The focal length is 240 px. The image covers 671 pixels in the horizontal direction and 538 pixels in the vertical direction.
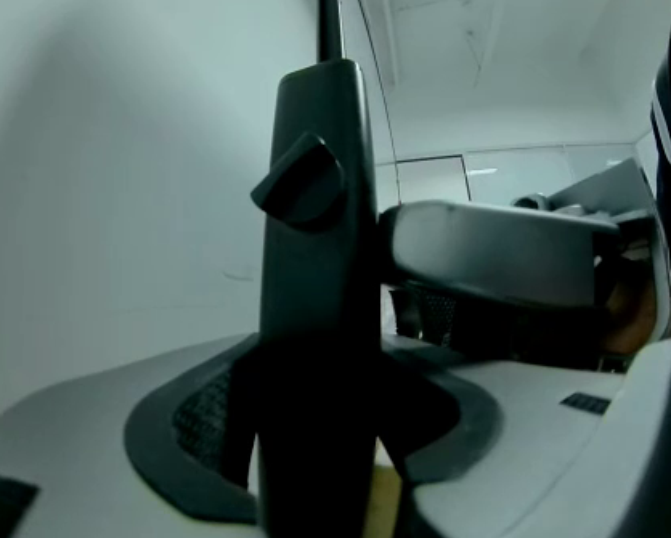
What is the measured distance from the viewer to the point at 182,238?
37.4cm

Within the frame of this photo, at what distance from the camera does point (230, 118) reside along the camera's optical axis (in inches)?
17.94

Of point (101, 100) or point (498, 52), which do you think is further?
point (498, 52)

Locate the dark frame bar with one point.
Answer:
[313, 336]

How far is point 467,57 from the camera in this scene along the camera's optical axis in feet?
6.174

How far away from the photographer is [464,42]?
171.1cm

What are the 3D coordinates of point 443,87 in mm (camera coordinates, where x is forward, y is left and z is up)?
(2151, -1291, 1973)

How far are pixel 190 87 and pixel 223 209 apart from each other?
26.6 centimetres

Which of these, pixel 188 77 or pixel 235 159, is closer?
pixel 188 77

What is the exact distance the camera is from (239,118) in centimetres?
48.6

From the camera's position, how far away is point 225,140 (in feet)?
1.478

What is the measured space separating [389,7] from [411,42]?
2.077 feet

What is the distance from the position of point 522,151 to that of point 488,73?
1037 mm

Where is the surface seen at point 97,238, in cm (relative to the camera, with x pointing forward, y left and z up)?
(24.0, 32.1, 2.5)

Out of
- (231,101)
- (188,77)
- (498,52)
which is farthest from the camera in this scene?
(498,52)

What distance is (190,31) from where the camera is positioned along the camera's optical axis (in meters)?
0.298

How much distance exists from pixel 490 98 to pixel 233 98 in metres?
2.920

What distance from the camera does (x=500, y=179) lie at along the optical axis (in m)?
2.073
